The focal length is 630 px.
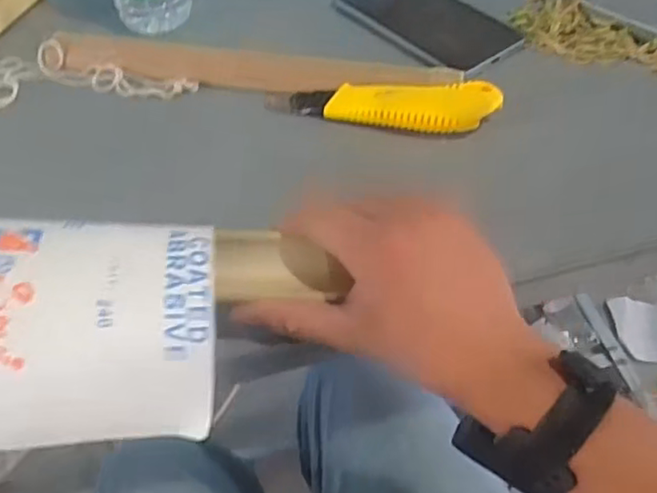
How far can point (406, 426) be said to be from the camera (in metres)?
0.56

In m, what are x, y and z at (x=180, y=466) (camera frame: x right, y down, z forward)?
(-0.142, 0.210, 0.609)

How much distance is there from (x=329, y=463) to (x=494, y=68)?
386 mm

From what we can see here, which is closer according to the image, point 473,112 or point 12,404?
point 12,404

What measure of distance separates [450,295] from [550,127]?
20.8 cm

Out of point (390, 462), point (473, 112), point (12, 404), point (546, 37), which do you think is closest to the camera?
point (12, 404)

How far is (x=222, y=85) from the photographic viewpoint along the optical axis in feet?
1.62

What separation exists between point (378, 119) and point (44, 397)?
280 mm

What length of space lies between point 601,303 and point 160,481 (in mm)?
997

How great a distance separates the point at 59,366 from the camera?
0.862ft

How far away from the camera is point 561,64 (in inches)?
18.73

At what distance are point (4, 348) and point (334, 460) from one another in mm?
400

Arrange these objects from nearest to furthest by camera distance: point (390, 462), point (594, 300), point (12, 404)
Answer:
point (12, 404) → point (390, 462) → point (594, 300)

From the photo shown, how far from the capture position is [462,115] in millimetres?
422

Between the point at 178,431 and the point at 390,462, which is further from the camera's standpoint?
the point at 390,462

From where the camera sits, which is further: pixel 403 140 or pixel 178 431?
pixel 403 140

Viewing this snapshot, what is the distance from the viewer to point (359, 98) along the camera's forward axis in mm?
447

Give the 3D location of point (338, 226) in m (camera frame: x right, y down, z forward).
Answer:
(0.005, -0.010, 0.304)

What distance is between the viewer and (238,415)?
110.2 cm

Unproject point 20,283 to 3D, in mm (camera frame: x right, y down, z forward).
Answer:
(-128, 15, 265)

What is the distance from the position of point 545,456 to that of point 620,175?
20.8 cm

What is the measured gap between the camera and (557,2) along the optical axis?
1.692ft

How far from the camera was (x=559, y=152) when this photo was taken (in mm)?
427
